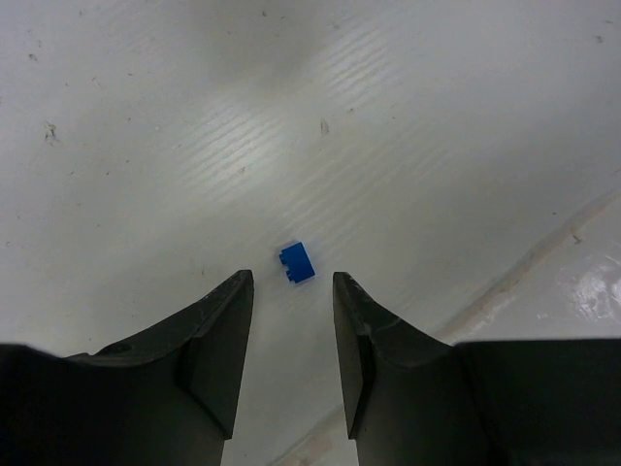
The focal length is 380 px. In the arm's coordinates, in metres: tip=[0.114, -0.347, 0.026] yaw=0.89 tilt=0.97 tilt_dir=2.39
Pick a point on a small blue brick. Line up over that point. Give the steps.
Small blue brick: at (294, 257)
Where the gripper would land: (296, 278)
Gap right in the image ≈ -0.001 m
Gap up in the image ≈ 0.009 m
Image right, in the arm's axes = (cos(yaw), sin(yaw)) = (cos(0.89), sin(0.89)) = (0.629, 0.777)
Image up, in the arm's axes = (-sin(yaw), cos(yaw)) = (-0.777, 0.629)
Move = gap right × image right + gap up × image up = -0.001 × (0.629, 0.777) + 0.009 × (-0.777, 0.629) = (-0.008, 0.005) m
Goal = tip + move = (0.114, -0.347) + (-0.008, 0.005) = (0.106, -0.342) m
Distance to move = √((-0.008)² + 0.005²) = 0.009 m
Lined up before moving (within 0.02 m)? 0.009 < 0.02, so yes
